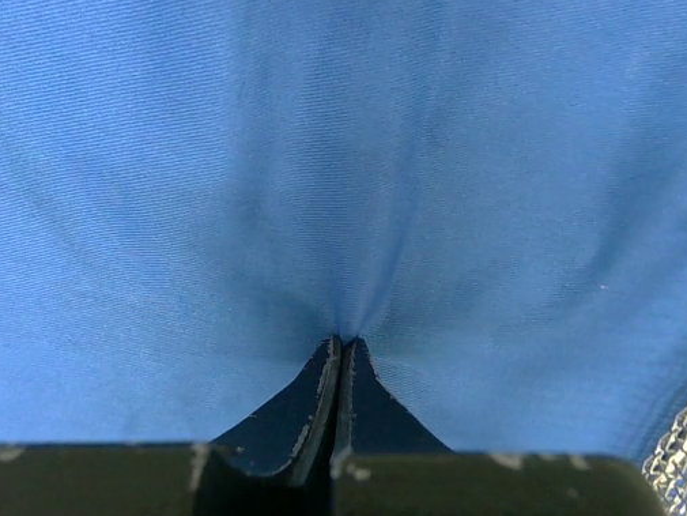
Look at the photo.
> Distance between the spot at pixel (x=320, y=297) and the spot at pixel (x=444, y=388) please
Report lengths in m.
0.047
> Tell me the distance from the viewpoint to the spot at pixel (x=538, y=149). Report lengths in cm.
12.2
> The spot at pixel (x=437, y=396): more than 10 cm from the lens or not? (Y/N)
Y.
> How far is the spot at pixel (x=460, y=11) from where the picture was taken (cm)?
11.0
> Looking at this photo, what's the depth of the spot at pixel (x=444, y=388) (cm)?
15.1
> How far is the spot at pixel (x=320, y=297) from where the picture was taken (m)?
0.136
